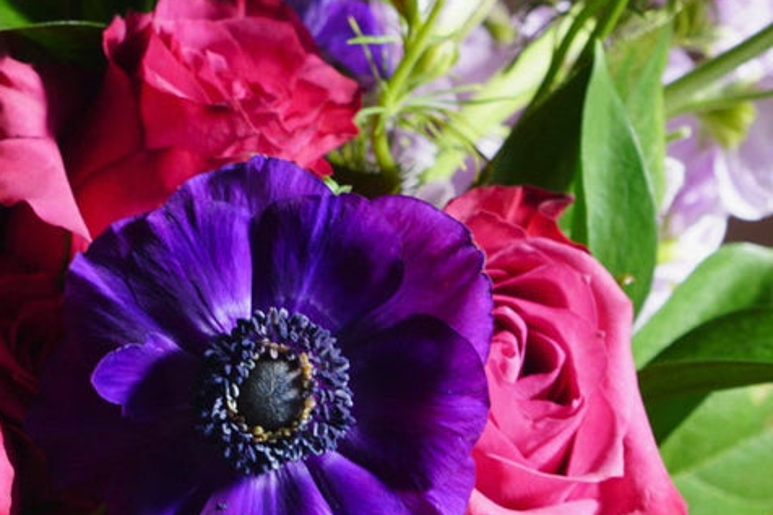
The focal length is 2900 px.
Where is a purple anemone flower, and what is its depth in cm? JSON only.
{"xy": [273, 384], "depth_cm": 47.2}
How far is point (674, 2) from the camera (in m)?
0.57
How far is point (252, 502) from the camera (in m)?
0.47
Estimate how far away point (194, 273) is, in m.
0.48
